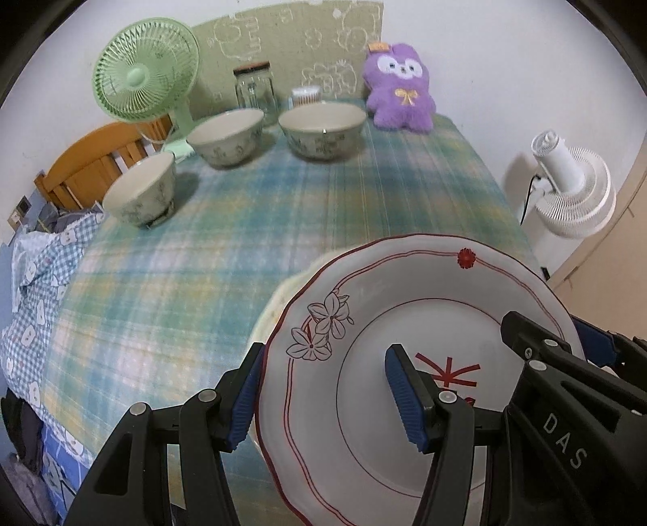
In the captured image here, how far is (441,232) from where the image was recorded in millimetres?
259

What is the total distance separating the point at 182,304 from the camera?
0.225 metres

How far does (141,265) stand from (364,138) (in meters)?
0.400

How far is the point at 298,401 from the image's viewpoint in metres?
0.098

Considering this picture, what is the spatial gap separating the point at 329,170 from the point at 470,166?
0.244 m

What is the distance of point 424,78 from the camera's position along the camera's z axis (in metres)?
0.335

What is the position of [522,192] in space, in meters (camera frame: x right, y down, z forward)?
(0.677, -0.306, 0.615)

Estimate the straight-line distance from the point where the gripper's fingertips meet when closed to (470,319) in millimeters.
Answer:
89

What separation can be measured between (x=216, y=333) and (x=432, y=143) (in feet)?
1.481

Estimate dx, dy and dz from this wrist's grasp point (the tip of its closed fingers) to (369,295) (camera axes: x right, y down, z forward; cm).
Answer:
(2.4, -2.7, 0.4)

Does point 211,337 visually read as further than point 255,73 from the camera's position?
No

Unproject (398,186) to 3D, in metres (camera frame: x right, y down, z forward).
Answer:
(0.096, -0.125, 0.303)

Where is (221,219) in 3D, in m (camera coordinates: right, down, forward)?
(-0.130, -0.077, 0.285)

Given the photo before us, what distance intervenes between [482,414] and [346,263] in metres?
0.099

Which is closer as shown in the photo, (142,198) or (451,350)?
(451,350)

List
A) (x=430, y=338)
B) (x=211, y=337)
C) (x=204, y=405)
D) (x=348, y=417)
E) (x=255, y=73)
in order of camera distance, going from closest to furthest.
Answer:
(x=204, y=405)
(x=348, y=417)
(x=430, y=338)
(x=211, y=337)
(x=255, y=73)

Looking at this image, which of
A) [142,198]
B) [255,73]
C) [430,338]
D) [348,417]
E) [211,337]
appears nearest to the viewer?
[348,417]

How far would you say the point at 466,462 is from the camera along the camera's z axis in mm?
43

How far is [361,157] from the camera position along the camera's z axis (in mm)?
344

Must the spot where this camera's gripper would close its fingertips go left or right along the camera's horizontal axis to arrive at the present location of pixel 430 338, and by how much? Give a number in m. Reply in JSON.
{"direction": "right", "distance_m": 0.059}

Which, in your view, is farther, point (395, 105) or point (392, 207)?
point (395, 105)

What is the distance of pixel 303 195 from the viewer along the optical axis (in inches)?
11.78

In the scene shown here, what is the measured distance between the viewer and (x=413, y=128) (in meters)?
0.389

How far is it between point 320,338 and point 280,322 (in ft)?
0.068

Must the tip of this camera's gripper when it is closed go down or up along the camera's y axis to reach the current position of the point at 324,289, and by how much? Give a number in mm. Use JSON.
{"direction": "up", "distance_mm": 30}

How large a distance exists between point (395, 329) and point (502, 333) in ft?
0.212

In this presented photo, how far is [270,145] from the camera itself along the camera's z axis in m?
0.378
